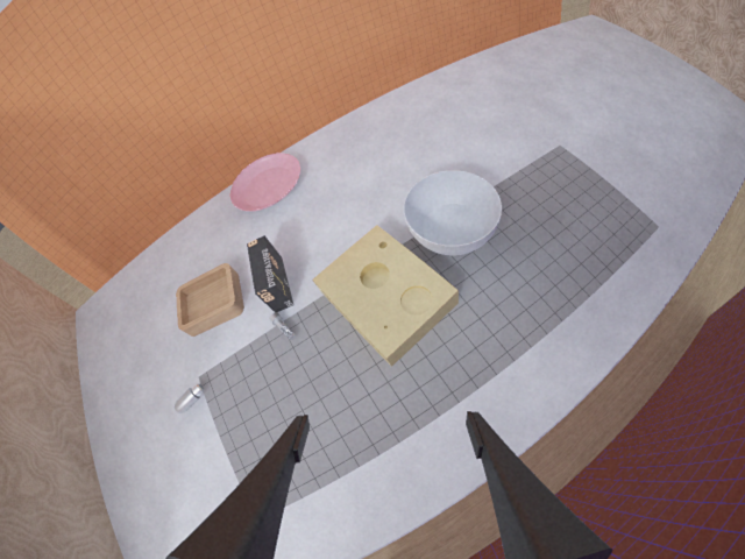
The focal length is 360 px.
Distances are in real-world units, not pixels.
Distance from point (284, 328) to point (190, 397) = 161 millimeters
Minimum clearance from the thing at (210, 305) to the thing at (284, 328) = 54 millimeters
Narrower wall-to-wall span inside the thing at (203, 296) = 64 millimeters
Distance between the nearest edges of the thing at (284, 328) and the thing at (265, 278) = 5 millimeters
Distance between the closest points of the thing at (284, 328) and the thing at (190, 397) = 132 millimeters
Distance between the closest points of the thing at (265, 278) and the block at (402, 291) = 40 millimeters
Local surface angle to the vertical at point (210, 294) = 90 degrees
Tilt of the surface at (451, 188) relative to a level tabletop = 66 degrees
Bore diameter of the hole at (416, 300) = 36 millimeters
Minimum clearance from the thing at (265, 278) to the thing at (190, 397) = 144 millimeters
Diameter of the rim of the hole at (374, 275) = 36 millimeters
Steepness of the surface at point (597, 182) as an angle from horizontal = 0 degrees
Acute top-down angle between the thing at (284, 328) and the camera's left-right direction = 44 degrees
